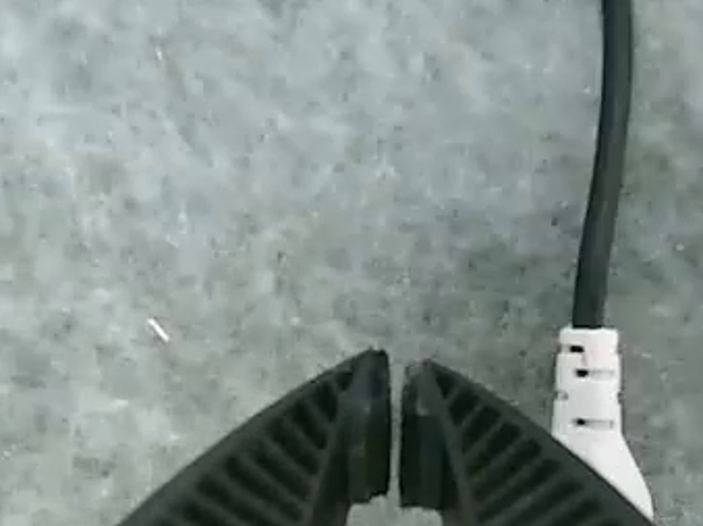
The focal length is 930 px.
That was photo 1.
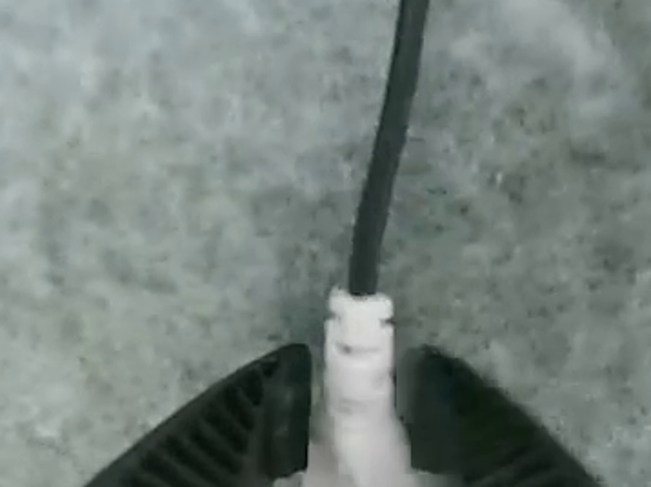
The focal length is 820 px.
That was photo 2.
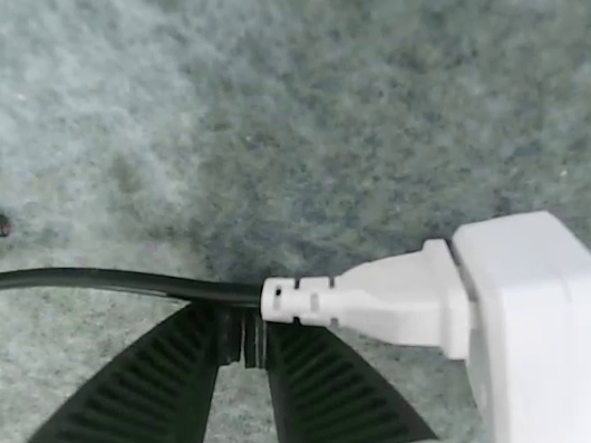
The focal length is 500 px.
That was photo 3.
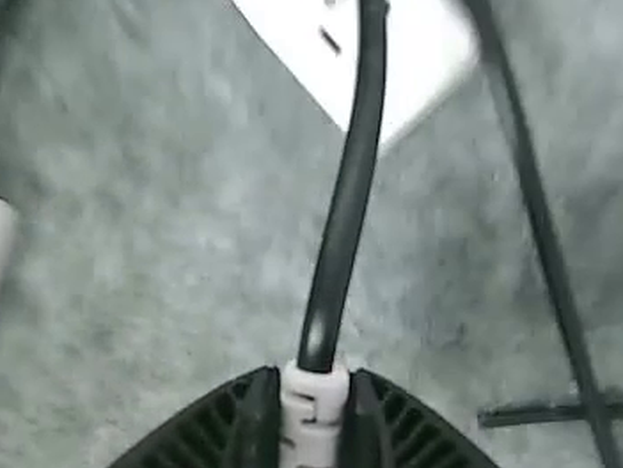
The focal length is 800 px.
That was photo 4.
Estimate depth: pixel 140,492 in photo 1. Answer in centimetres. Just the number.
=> 15.0
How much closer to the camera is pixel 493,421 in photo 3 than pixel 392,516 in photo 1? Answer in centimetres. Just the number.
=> 5.1
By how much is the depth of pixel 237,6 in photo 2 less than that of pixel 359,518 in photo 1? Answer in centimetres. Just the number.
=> 3.9
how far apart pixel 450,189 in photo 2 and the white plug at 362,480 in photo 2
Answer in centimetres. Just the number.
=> 4.5
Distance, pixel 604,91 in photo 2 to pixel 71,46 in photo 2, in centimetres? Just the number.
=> 7.5
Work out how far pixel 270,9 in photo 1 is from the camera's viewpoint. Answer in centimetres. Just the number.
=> 14.7
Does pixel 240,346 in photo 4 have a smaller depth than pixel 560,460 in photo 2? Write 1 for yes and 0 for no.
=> 0
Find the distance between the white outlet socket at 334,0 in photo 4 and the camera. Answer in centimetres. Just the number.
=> 14.9
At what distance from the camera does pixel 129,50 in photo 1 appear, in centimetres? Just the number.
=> 14.6
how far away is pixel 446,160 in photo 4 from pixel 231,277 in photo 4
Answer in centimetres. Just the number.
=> 5.3
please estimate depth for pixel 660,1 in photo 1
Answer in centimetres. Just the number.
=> 14.9
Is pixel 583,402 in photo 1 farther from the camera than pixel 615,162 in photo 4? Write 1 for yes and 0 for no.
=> 0
